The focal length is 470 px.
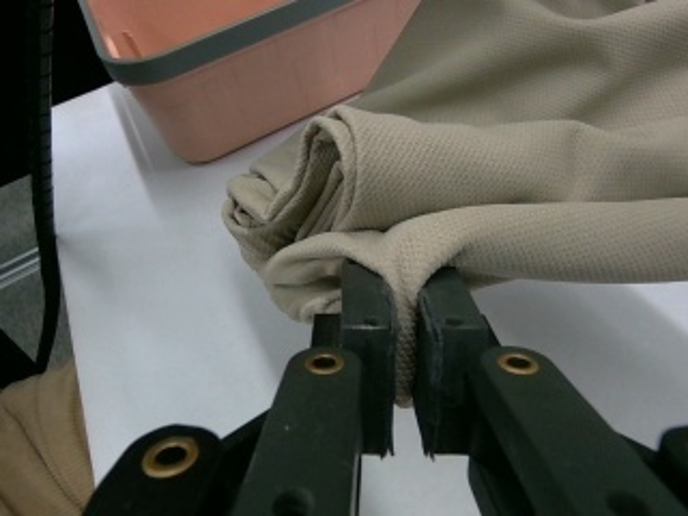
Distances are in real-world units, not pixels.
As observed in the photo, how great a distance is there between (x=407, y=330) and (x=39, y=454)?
1.115 ft

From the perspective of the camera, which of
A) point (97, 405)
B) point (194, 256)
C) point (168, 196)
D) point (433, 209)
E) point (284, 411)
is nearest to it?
point (284, 411)

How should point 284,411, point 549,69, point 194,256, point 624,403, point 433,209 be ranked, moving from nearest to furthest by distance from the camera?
1. point 284,411
2. point 433,209
3. point 549,69
4. point 624,403
5. point 194,256

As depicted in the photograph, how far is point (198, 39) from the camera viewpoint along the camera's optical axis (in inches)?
10.77

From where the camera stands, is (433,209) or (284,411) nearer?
(284,411)

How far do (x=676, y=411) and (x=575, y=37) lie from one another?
155mm

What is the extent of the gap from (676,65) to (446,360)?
0.438ft

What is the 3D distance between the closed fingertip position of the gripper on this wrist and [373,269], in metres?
0.015

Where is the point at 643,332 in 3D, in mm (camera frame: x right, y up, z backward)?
(139, -34, -212)

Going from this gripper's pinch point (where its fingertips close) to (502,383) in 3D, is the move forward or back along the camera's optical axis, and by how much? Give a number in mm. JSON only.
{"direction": "back", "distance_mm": 47}

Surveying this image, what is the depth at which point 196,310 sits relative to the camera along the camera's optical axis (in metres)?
0.268

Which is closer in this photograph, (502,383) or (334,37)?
(502,383)

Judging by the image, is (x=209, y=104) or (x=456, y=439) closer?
(x=456, y=439)

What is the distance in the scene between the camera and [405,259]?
9.4 centimetres

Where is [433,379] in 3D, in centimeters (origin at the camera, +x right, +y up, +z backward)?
(1.5, -2.1, -7.9)

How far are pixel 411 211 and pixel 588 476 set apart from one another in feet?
0.231

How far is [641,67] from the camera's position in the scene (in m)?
0.144

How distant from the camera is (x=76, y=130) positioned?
41.0cm

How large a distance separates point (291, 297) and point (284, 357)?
0.100 m

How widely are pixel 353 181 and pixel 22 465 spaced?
340 millimetres

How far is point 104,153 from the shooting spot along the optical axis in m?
0.381

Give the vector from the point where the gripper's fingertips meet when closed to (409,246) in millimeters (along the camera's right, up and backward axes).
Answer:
(2, 9, 16)

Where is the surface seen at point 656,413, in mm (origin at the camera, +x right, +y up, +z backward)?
(130, -65, -190)

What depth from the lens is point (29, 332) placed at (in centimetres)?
115.0

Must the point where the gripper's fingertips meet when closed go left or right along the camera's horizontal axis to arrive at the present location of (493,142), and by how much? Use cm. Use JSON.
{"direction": "right", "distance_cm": 2.5}

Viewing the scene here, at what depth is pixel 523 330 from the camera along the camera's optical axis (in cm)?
22.4

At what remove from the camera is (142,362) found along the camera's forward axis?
0.833ft
